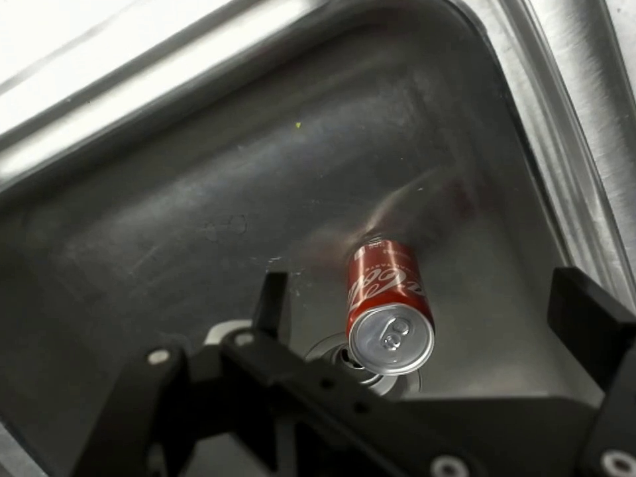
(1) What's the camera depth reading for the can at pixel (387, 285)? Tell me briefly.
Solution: It's about 31.8 cm away.
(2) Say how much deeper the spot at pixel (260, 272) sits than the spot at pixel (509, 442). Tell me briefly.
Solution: About 32.6 cm further away.
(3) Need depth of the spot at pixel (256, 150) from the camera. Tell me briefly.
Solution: The depth is 36.9 cm.
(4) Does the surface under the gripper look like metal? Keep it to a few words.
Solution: Yes, it looks metallic
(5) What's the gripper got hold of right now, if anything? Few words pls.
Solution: Nothing, jaws are open
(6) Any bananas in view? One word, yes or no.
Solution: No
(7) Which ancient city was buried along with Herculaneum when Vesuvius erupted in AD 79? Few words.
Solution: Pompeii
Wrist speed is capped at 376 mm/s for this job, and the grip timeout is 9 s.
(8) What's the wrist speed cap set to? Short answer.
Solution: 376 mm/s
